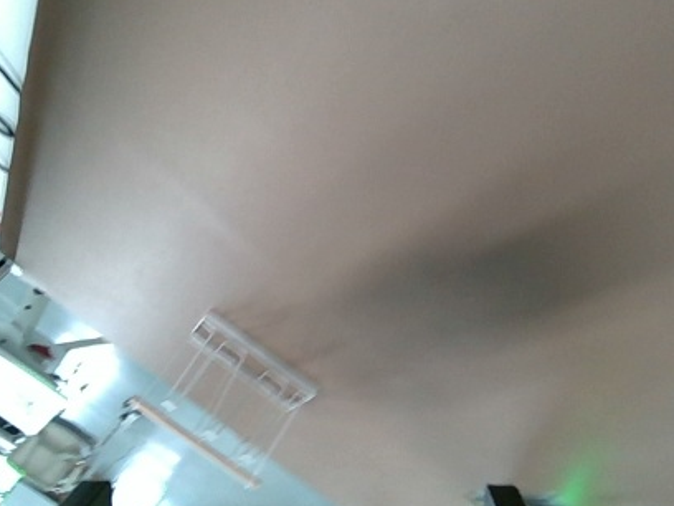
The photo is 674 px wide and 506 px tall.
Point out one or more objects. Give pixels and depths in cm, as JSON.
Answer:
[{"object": "rack", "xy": [237, 405], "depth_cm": 132.8}]

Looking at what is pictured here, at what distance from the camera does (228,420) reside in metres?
1.429

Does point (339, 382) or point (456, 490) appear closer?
point (339, 382)

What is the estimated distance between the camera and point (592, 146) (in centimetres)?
47.6

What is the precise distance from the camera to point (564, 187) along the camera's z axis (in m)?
0.518

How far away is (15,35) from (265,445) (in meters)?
1.010

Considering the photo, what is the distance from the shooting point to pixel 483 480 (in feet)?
3.380

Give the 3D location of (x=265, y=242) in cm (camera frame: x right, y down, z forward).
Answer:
(-9.1, -1.3, 81.2)

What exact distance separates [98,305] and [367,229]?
840mm

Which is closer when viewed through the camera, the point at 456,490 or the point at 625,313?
the point at 625,313

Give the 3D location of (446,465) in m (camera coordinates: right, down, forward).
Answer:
(0.184, 0.355, 1.056)

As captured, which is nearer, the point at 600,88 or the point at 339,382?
the point at 600,88

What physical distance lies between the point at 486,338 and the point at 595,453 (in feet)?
0.764

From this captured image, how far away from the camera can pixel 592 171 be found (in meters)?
0.492

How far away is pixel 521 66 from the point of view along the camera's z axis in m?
0.459

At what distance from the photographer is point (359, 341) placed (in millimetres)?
885

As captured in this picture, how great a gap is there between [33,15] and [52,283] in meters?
0.798

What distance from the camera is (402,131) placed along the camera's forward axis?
561 millimetres
